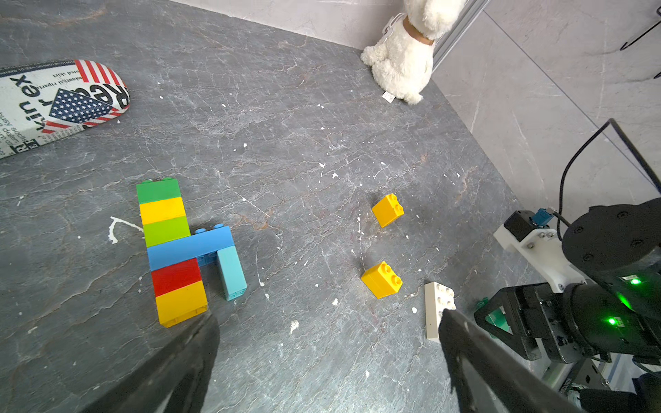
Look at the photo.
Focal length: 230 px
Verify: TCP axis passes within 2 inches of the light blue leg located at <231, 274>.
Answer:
no
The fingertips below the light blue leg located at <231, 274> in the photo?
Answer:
Yes.
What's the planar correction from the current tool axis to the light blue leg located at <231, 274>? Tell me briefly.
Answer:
Move 0.09 metres to the left and 0.06 metres down.
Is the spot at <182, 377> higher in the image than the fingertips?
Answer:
No.
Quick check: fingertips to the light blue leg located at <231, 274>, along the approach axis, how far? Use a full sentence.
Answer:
Along the tool axis, the light blue leg located at <231, 274> sits beyond the tool tip by 0.09 metres.
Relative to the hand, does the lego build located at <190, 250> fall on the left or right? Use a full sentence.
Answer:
To center on the lego build located at <190, 250>, the arm must translate left.
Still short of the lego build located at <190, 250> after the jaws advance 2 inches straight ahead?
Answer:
yes
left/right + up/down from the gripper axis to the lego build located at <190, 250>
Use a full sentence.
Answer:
The gripper should go 0.12 metres to the left and 0.04 metres down.
